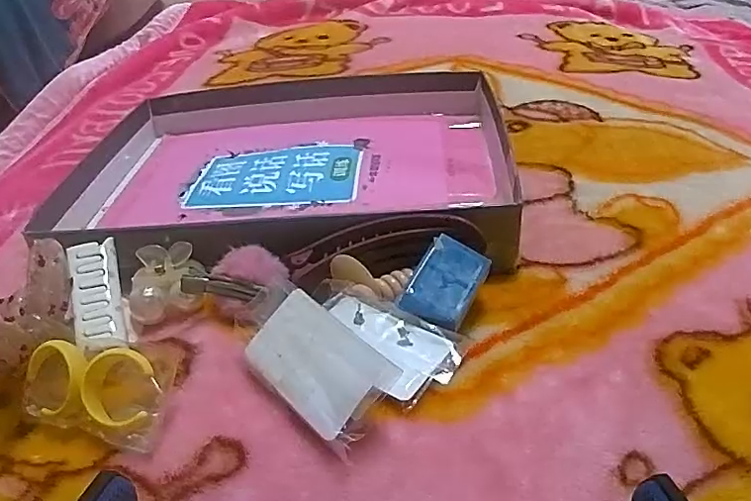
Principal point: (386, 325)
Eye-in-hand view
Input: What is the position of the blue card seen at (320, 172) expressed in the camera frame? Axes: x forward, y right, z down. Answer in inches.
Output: (16.5, -1.8, -3.9)
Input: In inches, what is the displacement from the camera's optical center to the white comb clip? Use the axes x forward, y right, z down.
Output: (11.1, -5.6, 0.0)
